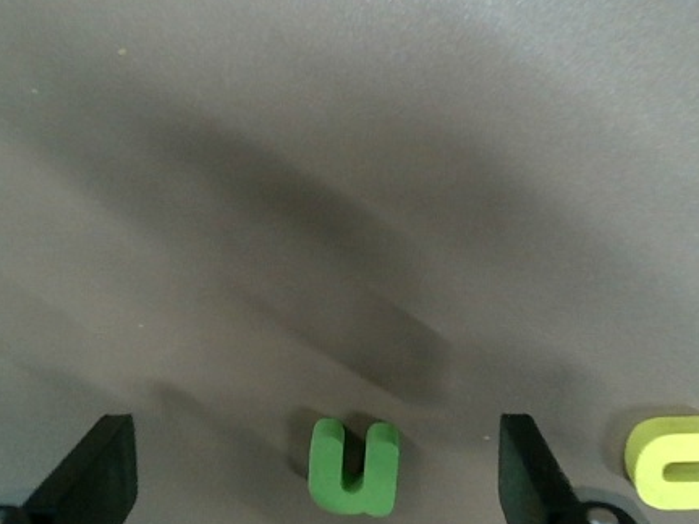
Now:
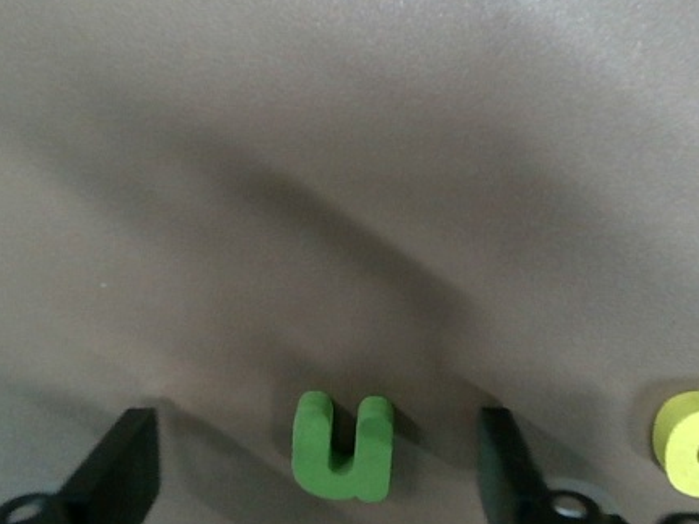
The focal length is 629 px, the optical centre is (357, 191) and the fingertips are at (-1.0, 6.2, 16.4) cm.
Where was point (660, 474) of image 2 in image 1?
[631, 489]
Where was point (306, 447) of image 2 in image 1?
[321, 466]
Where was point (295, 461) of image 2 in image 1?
[311, 479]
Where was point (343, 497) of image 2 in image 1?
[354, 512]
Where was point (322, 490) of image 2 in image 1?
[335, 506]
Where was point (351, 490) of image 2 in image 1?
[361, 506]
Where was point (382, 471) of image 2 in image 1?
[388, 490]
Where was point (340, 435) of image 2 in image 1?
[351, 458]
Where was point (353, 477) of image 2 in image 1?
[362, 495]
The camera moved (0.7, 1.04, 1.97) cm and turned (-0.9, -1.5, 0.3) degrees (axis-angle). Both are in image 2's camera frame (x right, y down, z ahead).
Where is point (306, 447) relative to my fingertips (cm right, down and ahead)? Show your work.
In image 1: (321, 466)
Lens distortion: small
Corrected for the turn = (321, 466) rotated by (0.9, 1.5, -0.3) degrees = (339, 454)
Shift in x = 339 - 306 = 33 px
Pixels from centre = 339 - 357 = -18 px
Depth = (focal length × move right - pixels from centre × move ahead) / shift = (629 × 0.7 - (-18) × 1.97) / 33 = (440.3 - (-35.46)) / 33 = 475.76 / 33 = 14.4 cm
Right of the camera = (x - centre x) × depth / focal length = (306 - 357) × 14.4 / 629 = -1.2 cm
Down from the camera = (y - centre y) × depth / focal length = (447 - 191) × 14.4 / 629 = 5.9 cm
From the fingertips = (right, down, depth) - fingertips = (-1.2, 5.9, 14.4) - (-1.0, 6.2, 16.4) = (-0.2, -0.3, -2.0) cm
Between the fingers? yes
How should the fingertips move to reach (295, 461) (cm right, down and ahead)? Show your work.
In image 1: (311, 479)
Lens distortion: small
Corrected for the turn = (311, 479) rotated by (0.9, 1.5, -0.3) degrees = (329, 467)
Shift in x = 329 - 295 = 34 px
Pixels from centre = 329 - 357 = -28 px
Depth = (focal length × move right - pixels from centre × move ahead) / shift = (629 × 0.7 - (-28) × 1.97) / 34 = (440.3 - (-55.16)) / 34 = 495.46 / 34 = 14.6 cm
Right of the camera = (x - centre x) × depth / focal length = (295 - 357) × 14.6 / 629 = -1.4 cm
Down from the camera = (y - centre y) × depth / focal length = (461 - 191) × 14.6 / 629 = 6.3 cm
From the fingertips = (right, down, depth) - fingertips = (-1.4, 6.3, 14.6) - (-1.0, 6.2, 16.4) = (-0.4, 0.1, -1.8) cm
Between the fingers? yes
